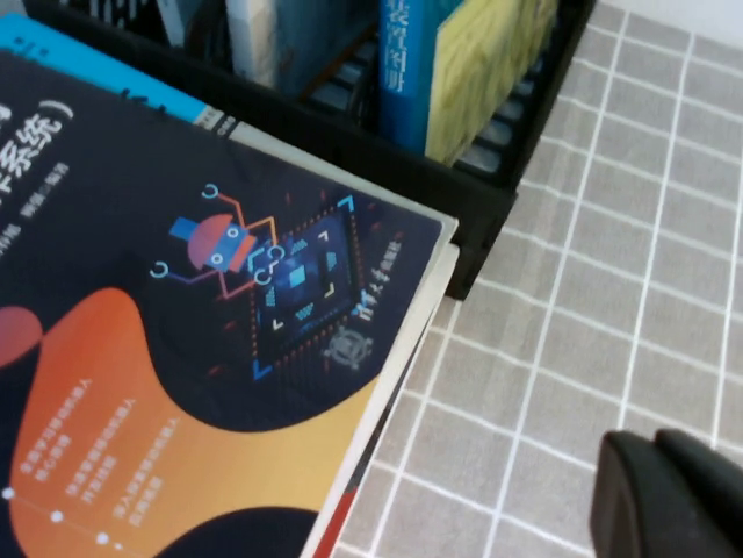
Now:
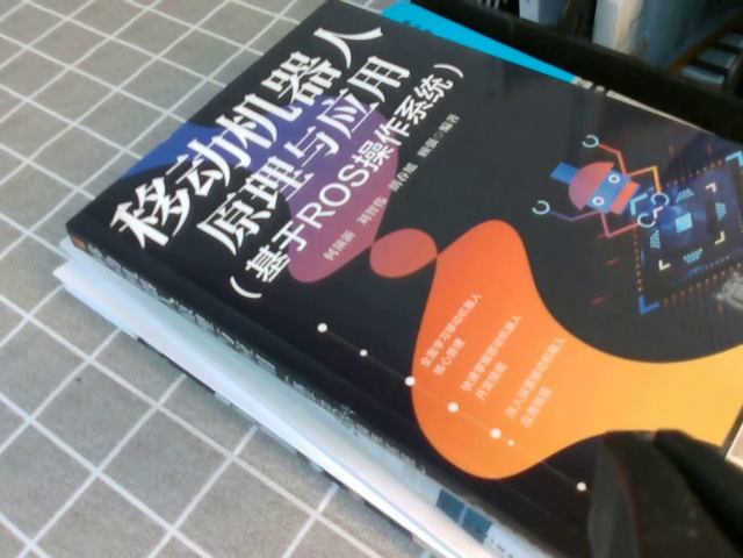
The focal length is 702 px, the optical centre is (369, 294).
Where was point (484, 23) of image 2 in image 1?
[107, 43]
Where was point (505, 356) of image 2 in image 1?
[115, 448]
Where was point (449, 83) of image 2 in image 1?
[58, 124]
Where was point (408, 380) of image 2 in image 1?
[5, 492]
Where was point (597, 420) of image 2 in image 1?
[207, 503]
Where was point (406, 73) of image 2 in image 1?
[8, 114]
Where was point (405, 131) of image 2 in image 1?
[6, 186]
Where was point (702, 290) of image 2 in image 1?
[312, 347]
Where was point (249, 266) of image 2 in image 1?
out of view
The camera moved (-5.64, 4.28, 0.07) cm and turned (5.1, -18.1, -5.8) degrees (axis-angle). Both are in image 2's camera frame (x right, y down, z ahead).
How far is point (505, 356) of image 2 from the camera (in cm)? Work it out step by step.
Same point in image 1: (115, 448)
Lens distortion: small
Without the rotation = (115, 448) rotated by (-5.1, 18.1, 5.8) degrees = (328, 489)
Parallax in x = 328 - 505 = -177 px
Pixels from centre = 328 - 369 = -41 px
Depth = (focal length * move right - pixels from centre * move ahead) / parallax = (702 * (-5.64) - (-41) * 0.07) / (-177) = (-3959.28 - (-2.87)) / (-177) = -3956.41 / (-177) = 22.4 cm
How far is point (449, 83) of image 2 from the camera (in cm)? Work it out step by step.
Same point in image 1: (58, 124)
Lens distortion: small
Without the rotation = (58, 124) rotated by (-5.1, 18.1, 5.8) degrees = (314, 183)
Parallax in x = 314 - 449 = -135 px
Pixels from centre = 314 - 369 = -55 px
Depth = (focal length * move right - pixels from centre * move ahead) / parallax = (702 * (-5.64) - (-55) * 0.07) / (-135) = (-3959.28 - (-3.85)) / (-135) = -3955.43 / (-135) = 29.3 cm
